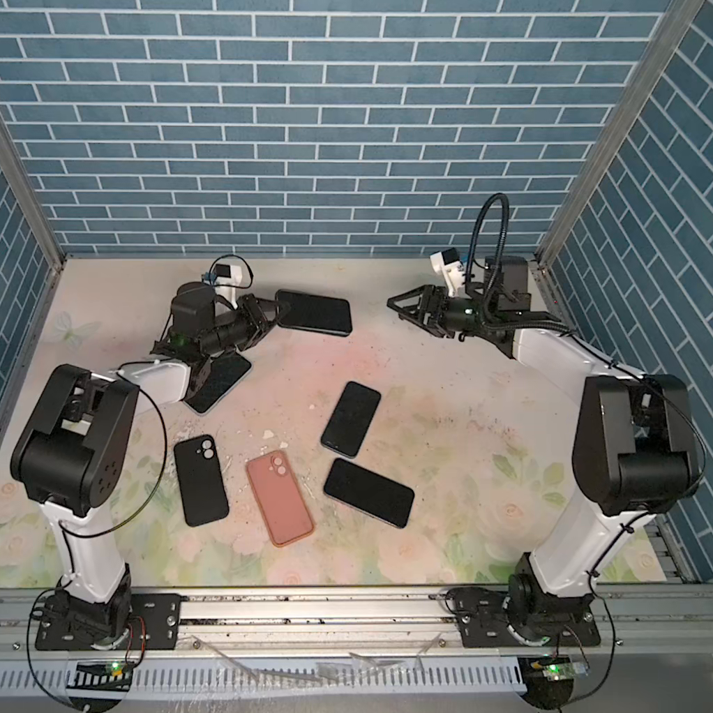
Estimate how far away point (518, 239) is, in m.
1.240
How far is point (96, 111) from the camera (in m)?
0.986
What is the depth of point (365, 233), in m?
1.224
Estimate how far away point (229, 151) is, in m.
1.050
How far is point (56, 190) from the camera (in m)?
1.123
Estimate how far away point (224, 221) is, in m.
1.190
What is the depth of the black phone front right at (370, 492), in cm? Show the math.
Edges: (327, 473), (412, 511)
Actual span ≈ 15.2 cm
Apparent span = √((412 - 327)² + (511 - 473)²) = 93 px
Focal length ≈ 510 px
Depth = focal length · actual span / apparent span = 510 · 15.2 / 93 = 83.4 cm
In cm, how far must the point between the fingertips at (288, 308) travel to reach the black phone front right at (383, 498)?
37.1
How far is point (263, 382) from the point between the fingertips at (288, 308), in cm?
19.6
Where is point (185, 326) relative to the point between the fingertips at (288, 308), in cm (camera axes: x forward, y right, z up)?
-15.8, -15.2, -2.6
